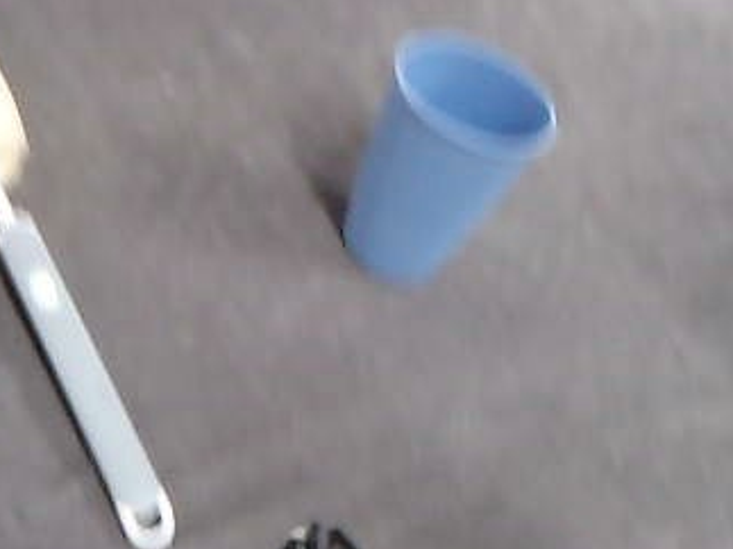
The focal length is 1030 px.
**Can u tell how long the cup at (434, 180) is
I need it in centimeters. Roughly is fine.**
Roughly 12 cm.

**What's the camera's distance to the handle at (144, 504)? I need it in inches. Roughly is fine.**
16 in or so.

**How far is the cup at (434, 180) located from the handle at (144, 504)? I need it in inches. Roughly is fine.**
approx 8 in

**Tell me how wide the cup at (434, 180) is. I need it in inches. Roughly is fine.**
It's about 3 in across.

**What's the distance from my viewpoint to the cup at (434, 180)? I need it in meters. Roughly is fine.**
0.48 m from the camera.

